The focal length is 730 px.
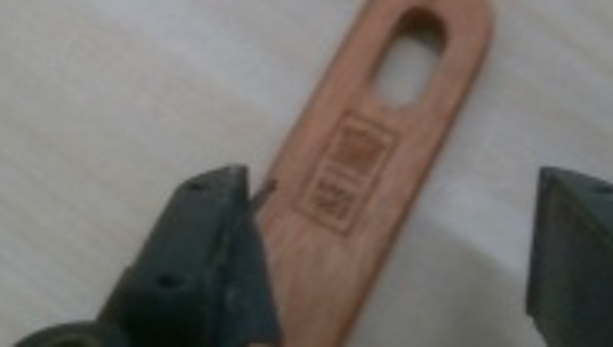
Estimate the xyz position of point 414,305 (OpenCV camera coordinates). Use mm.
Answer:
(19, 23, 127)

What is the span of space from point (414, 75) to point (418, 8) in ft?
0.041

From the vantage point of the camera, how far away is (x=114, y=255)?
0.131 m

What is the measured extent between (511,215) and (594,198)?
0.149 ft

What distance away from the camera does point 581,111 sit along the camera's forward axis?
0.135 m

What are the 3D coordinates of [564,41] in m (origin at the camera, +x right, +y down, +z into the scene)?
(0.050, -0.025, 0.139)

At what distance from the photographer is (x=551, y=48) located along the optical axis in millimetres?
139

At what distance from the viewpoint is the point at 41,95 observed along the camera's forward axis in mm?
140

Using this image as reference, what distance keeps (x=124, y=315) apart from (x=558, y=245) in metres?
0.054

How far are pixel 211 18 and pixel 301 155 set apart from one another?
34mm

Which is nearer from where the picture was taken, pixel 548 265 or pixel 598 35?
pixel 548 265

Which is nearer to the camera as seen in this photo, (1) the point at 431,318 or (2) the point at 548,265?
(2) the point at 548,265

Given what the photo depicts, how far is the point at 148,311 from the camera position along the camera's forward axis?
69mm

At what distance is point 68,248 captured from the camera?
0.132m

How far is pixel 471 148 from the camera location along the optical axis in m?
0.134

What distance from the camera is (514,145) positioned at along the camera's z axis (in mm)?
134

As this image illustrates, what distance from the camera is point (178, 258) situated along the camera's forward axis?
0.076 meters

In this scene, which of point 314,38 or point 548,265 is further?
point 314,38

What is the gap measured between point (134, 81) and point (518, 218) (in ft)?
0.250

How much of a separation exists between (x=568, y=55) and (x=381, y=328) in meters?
0.063

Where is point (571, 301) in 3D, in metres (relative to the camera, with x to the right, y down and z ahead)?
(0.032, 0.015, 0.086)
